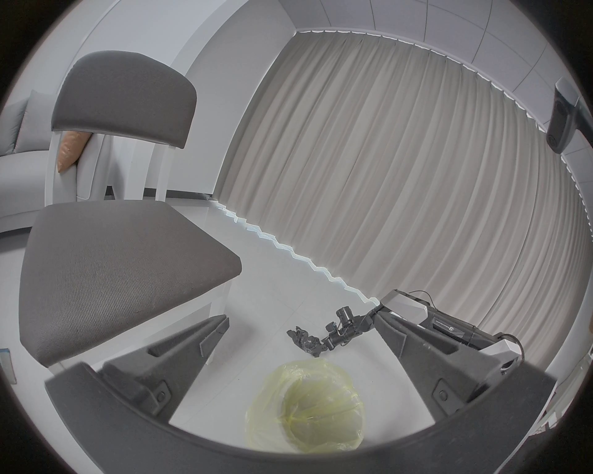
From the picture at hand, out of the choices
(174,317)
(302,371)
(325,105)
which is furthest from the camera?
(325,105)

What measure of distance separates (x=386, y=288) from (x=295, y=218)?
1.086m

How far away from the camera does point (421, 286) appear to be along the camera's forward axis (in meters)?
1.152

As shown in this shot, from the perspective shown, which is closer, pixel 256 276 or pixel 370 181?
pixel 256 276

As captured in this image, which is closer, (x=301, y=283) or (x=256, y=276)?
(x=256, y=276)

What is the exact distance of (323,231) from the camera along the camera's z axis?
1.507 m

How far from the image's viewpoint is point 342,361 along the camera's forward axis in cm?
64.8

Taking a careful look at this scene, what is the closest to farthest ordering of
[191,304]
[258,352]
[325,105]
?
[191,304], [258,352], [325,105]

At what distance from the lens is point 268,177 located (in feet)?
5.360

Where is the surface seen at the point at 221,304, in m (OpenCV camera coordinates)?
(-0.172, 0.150, 0.329)

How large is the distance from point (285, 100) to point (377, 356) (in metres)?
2.478

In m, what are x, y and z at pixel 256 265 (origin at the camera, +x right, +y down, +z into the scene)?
(-0.299, 0.197, 1.158)

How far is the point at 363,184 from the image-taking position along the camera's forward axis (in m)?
1.296

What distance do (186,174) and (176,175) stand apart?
125mm

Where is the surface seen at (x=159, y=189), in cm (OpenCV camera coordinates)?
(-42.4, -15.1, 38.6)

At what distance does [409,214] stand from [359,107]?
1104 mm

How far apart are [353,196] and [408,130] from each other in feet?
2.658

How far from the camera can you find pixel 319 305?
3.342 ft

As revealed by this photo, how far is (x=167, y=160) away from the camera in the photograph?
1.208 feet

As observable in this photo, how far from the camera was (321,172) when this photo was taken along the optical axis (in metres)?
1.457

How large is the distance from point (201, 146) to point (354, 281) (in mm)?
2171

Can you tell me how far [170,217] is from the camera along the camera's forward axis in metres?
0.327

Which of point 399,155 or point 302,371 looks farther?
point 399,155
